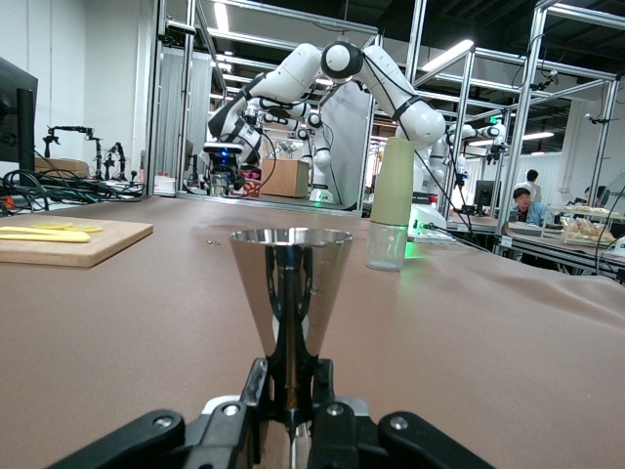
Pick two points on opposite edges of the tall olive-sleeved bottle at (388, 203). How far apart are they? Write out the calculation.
Actual size ≈ 6.6 cm
Opposite edges: (374, 201), (410, 206)
Size in the image = √((410 − 374)² + (206 − 201)²) = 36 px
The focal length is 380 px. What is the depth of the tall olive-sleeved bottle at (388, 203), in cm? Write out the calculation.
Depth = focal length × actual size ÷ size in the image = 380 × 6.6 ÷ 36 = 69.7 cm
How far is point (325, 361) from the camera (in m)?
0.159
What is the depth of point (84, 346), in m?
0.279
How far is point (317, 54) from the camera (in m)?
1.051
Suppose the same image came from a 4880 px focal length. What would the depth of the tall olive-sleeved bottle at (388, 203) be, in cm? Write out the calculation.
Depth = focal length × actual size ÷ size in the image = 4880 × 6.6 ÷ 36 = 894.7 cm
